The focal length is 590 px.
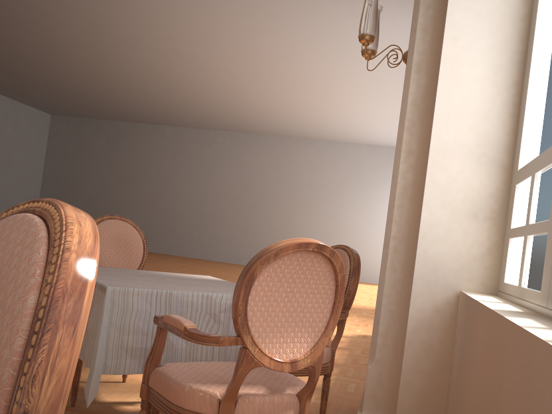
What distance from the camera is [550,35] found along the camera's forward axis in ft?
6.98

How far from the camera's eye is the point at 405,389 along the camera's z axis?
98.7 inches

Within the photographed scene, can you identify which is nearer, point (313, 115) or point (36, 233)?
point (36, 233)

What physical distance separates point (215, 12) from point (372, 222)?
985 cm

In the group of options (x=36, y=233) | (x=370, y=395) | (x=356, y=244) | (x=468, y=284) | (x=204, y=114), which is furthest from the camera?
(x=356, y=244)

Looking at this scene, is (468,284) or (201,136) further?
(201,136)

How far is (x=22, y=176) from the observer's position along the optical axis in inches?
725

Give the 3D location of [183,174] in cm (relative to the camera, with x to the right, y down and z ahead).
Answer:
(-288, -100, 1836)

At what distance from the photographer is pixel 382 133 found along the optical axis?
604 inches

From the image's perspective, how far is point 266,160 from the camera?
17835 mm

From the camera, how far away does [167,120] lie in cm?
1766

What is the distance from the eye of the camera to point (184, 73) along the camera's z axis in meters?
12.0

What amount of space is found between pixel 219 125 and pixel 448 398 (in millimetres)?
15487

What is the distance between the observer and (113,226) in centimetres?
331

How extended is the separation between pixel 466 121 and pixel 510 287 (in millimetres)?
762

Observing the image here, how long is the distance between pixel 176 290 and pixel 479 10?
175cm

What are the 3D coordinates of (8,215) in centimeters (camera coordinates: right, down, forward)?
(-37, 1, 81)

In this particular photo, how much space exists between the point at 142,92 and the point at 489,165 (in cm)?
1278

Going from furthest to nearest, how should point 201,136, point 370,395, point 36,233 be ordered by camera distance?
point 201,136, point 370,395, point 36,233

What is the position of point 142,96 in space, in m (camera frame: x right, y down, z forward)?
(-3.33, -2.75, 14.77)

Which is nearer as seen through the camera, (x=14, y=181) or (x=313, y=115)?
(x=313, y=115)

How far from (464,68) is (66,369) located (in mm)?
2346

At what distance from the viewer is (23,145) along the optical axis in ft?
60.0
